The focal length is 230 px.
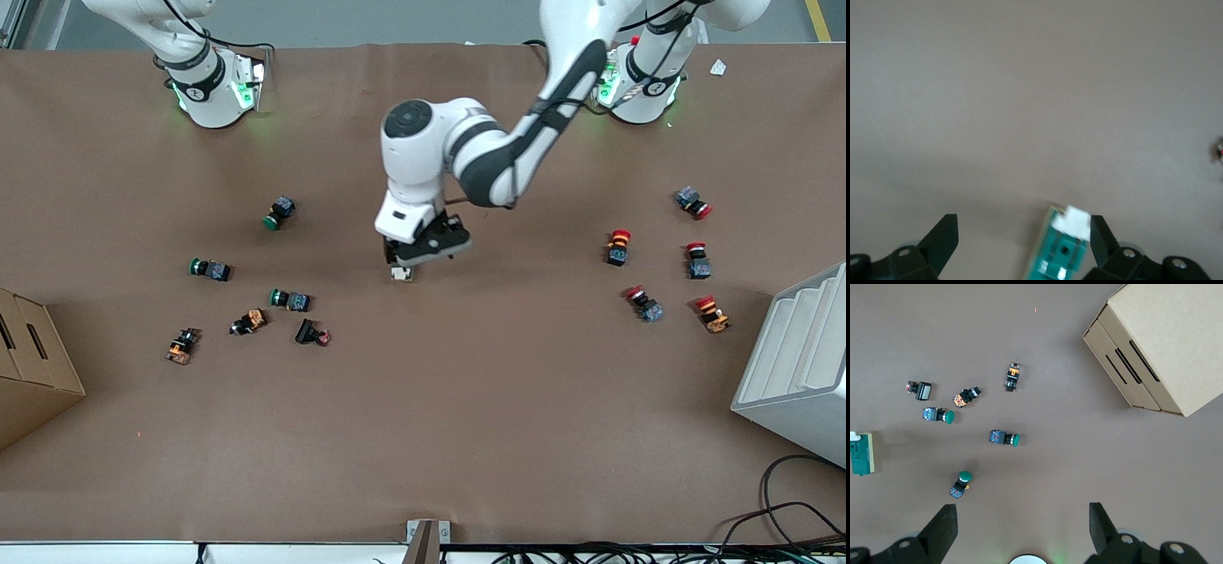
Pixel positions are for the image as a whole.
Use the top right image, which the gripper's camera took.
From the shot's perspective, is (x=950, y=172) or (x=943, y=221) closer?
(x=943, y=221)

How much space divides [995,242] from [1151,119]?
248 mm

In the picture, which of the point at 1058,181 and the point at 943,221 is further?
the point at 1058,181

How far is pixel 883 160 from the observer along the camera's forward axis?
0.919ft

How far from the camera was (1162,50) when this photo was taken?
0.959 feet

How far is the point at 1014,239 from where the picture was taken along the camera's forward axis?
0.901 ft

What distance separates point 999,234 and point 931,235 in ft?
0.542

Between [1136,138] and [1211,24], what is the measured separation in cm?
18.2

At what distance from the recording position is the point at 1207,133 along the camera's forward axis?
285 mm

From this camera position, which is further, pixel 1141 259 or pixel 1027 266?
pixel 1027 266

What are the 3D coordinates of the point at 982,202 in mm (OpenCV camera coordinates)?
(-69, 73, 277)

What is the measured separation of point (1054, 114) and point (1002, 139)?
2.82 inches

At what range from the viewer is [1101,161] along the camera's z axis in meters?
0.282

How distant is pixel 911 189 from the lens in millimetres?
278

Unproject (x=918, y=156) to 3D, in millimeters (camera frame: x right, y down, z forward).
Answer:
(-150, 18, 281)

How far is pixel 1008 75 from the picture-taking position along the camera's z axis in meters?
0.288

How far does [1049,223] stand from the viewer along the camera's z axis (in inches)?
9.66
